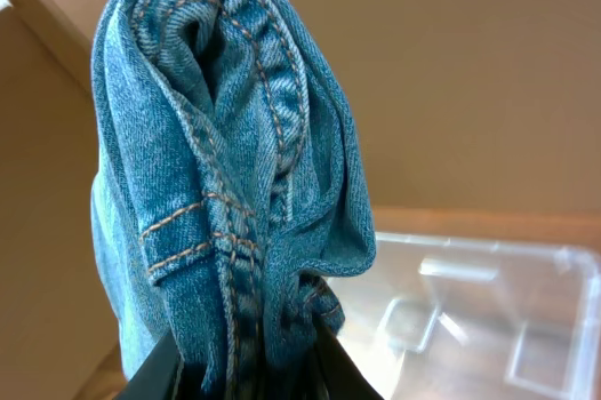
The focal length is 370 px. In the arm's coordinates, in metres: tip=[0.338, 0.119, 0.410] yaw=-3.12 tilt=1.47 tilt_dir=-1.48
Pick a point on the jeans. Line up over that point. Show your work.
Jeans: pixel (231, 216)
Spot straight below the gripper: (254, 329)
Error right in the image ≈ 0.018 m, ignoring height (the point only appears left of the landing spot because of the viewpoint)
Error up in the image ≈ -0.005 m, ignoring height (the point only appears above the landing spot because of the viewpoint)
Image right, in the arm's axes = (cos(yaw), sin(yaw)) = (cos(-3.12), sin(-3.12)) = (-1.000, -0.022)
Image up, in the arm's axes = (-sin(yaw), cos(yaw)) = (0.022, -1.000)
Move = error right × image right + error up × image up = 0.018 × (-1.000, -0.022) + (-0.005) × (0.022, -1.000) = (-0.018, 0.005) m
Goal = tip + move = (0.338, 0.119) + (-0.018, 0.005) = (0.320, 0.124) m
Distance to move = √((-0.018)² + 0.005²) = 0.019 m
Lined up already (within 0.02 m)? 0.019 < 0.02, so yes
